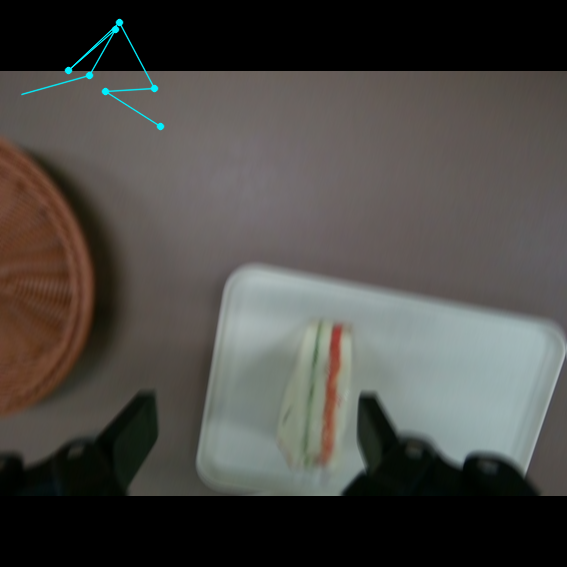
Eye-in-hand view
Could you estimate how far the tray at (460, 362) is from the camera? Around 383 millimeters.
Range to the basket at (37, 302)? That's 364 millimeters.
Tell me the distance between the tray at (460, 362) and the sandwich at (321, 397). 173 millimeters or so.
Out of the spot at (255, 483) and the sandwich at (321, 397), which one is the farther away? The spot at (255, 483) is further away.
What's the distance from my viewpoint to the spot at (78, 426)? Around 403 millimeters.
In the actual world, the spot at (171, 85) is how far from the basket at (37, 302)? The distance is about 267 millimeters.
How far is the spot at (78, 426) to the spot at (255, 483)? approx 220 millimeters
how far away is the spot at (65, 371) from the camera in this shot I'd estimate 336 millimeters.
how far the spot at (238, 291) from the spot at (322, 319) ~96 millimeters
